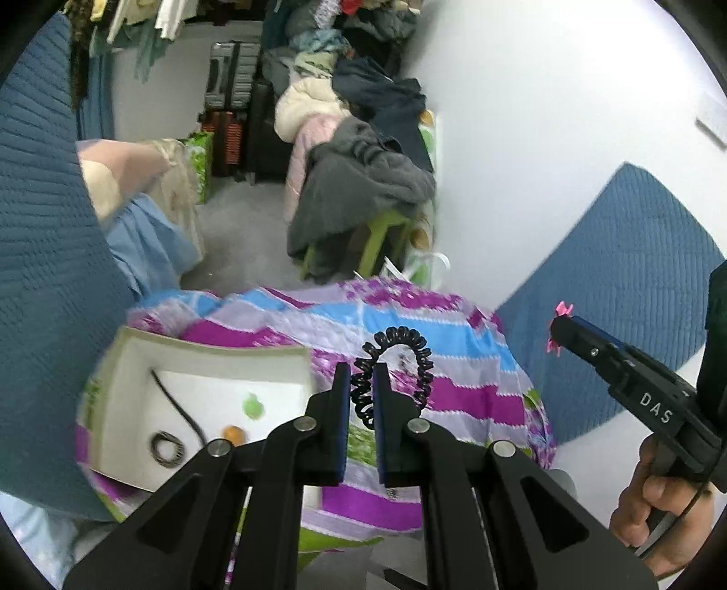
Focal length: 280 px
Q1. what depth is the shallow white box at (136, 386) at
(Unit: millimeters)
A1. 270

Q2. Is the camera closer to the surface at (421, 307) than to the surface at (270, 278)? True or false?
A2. True.

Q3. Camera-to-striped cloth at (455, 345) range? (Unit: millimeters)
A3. 498

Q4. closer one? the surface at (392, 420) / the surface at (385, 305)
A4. surface at (392, 420)

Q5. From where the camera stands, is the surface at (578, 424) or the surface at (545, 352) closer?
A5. surface at (578, 424)

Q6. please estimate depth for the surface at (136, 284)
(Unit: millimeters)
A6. 352

